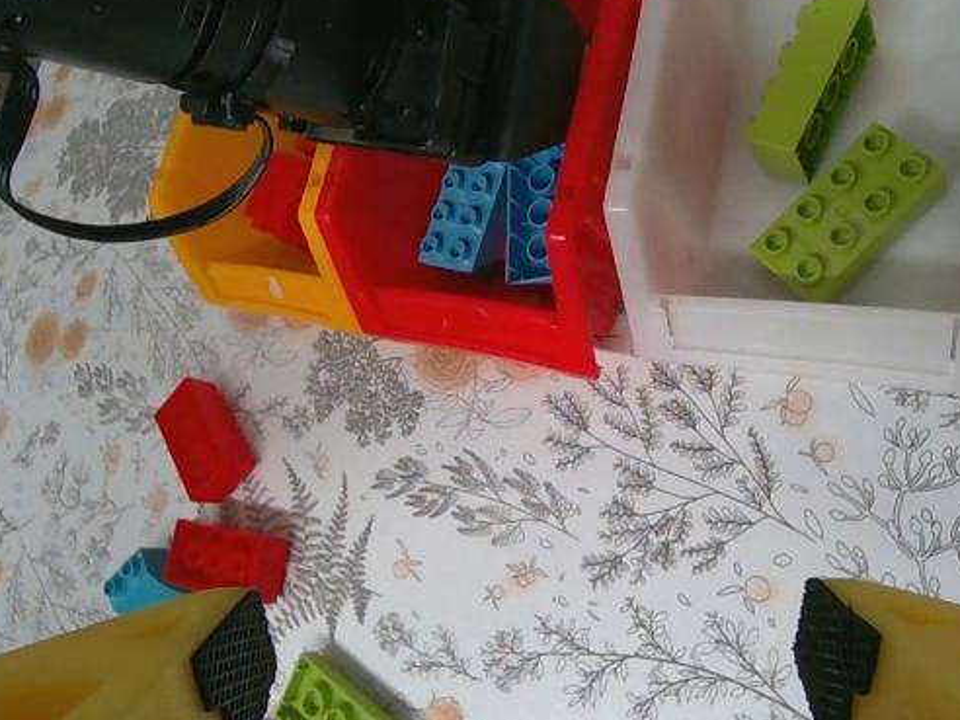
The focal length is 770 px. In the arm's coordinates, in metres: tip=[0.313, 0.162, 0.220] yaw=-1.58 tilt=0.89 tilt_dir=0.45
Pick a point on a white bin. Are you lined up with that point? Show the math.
White bin: at (810, 322)
Where the gripper would land, going straight down: (815, 596)
Error right in the picture ≈ 0.016 m
Error up in the picture ≈ 0.084 m
Picture right, in the arm's axes = (cos(yaw), sin(yaw)) = (cos(-1.58), sin(-1.58)) = (-0.009, -1.000)
Picture up, in the arm's axes = (-sin(yaw), cos(yaw)) = (1.000, -0.009)
Move = error right * picture right + error up * picture up = 0.016 * (-0.009, -1.000) + 0.084 * (1.000, -0.009) = (0.084, -0.017) m
Goal = tip + move = (0.313, 0.162) + (0.084, -0.017) = (0.397, 0.145) m
Distance to move = sqrt(0.084^2 + (-0.017)^2) = 0.086 m
Lined up (within 0.02 m)? 0.086 >= 0.02, so no
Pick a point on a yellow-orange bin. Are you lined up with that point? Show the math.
Yellow-orange bin: at (227, 264)
Where the gripper would land, going straight down: (815, 596)
Error right in the picture ≈ -0.263 m
Error up in the picture ≈ 0.168 m
Picture right, in the arm's axes = (cos(yaw), sin(yaw)) = (cos(-1.58), sin(-1.58)) = (-0.009, -1.000)
Picture up, in the arm's axes = (-sin(yaw), cos(yaw)) = (1.000, -0.009)
Move = error right * picture right + error up * picture up = -0.263 * (-0.009, -1.000) + 0.168 * (1.000, -0.009) = (0.170, 0.261) m
Goal = tip + move = (0.313, 0.162) + (0.170, 0.261) = (0.483, 0.423) m
Distance to move = sqrt(0.170^2 + 0.261^2) = 0.311 m
Lined up (within 0.02 m)? 0.311 >= 0.02, so no
